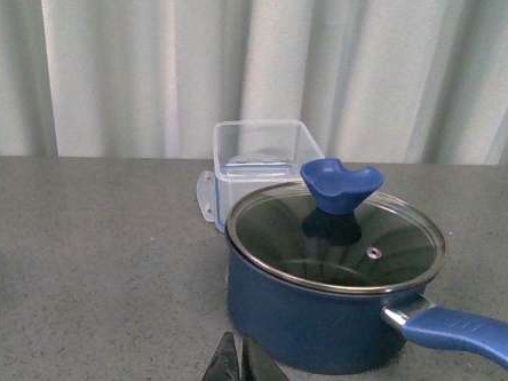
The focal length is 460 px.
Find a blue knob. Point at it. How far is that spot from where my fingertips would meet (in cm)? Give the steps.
Where the fingertips would meet: at (223, 344), depth ≈ 10.0 cm
Blue knob: at (339, 188), depth ≈ 34.0 cm
Forward = object depth − fingertip depth = 34.0 − 10.0 = 24.0 cm
Right of the fingertips ≈ 10.5 cm
Down from the fingertips ≈ -6.3 cm
Total distance = √(forward² + right² + down²) = √(24.0² + 10.5² + (-6.3)²) = 26.9 cm
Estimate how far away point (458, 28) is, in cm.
66.3
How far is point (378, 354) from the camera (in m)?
0.346
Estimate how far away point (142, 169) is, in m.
0.714
